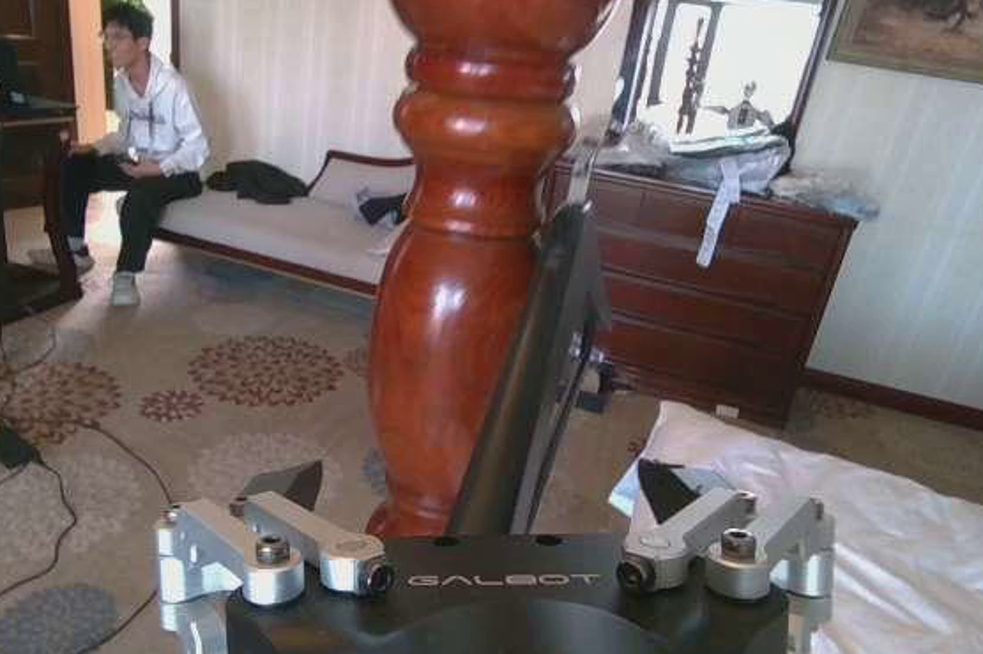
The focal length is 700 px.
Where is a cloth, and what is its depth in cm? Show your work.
Pixel: (161, 128)
Opposite edges: (148, 156), (175, 72)
Apparent span = sqrt((175 - 148)^2 + (156 - 72)^2) = 88 px
Actual span: about 40.5 cm
Depth = focal length * actual span / apparent span = 700 * 40.5 / 88 = 322.2 cm
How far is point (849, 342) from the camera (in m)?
3.144
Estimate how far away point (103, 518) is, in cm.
186.3
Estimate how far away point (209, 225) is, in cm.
318.0
